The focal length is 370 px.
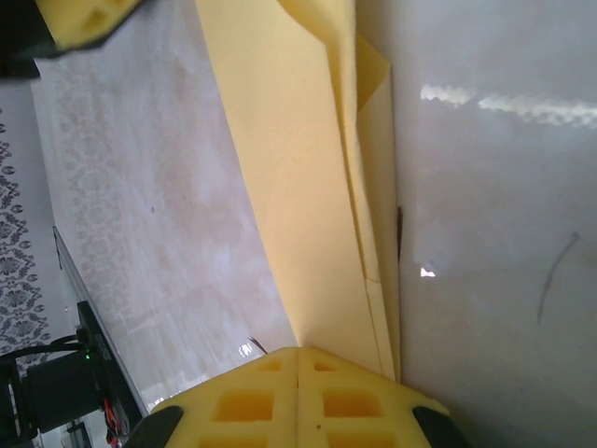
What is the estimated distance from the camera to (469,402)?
62 mm

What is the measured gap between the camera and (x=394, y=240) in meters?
0.066

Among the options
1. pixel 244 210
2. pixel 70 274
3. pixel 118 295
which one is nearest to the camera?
pixel 244 210

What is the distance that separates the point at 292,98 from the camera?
0.071 meters

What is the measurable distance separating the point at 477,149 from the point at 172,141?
11.6 centimetres

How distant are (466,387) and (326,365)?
2.8cm

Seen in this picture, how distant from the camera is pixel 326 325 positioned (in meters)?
0.082

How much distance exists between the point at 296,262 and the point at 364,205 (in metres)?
0.027

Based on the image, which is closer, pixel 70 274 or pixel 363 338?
pixel 363 338

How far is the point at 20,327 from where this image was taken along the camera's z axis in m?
0.577

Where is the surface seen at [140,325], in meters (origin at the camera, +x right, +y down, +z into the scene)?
(-0.101, 0.062, 0.234)

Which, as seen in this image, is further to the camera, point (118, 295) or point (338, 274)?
point (118, 295)

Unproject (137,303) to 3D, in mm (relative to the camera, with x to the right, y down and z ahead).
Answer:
(-101, 48, 230)

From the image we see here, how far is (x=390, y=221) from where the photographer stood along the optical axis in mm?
65

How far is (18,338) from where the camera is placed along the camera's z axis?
0.580 meters

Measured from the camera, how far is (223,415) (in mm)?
67

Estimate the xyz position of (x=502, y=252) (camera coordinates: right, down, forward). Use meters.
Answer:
(0.030, 0.004, 0.053)

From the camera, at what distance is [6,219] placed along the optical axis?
0.518m

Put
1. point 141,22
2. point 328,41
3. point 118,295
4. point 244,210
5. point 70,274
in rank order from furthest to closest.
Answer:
point 70,274 → point 118,295 → point 141,22 → point 244,210 → point 328,41

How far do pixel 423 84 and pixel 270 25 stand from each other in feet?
0.107

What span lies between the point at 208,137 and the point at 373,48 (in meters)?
0.069

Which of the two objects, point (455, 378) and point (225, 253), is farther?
point (225, 253)

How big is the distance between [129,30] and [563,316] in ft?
0.585
